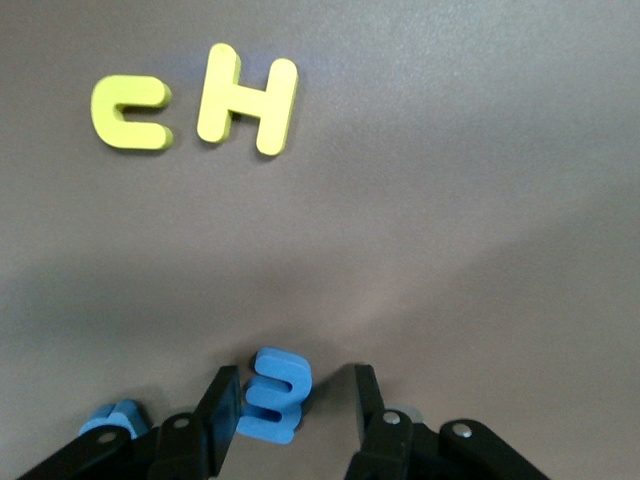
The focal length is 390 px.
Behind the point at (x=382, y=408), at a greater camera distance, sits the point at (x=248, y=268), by 2.9 cm.
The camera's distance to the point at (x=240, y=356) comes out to 15.8 cm.
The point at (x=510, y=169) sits 14.7 cm from the camera.
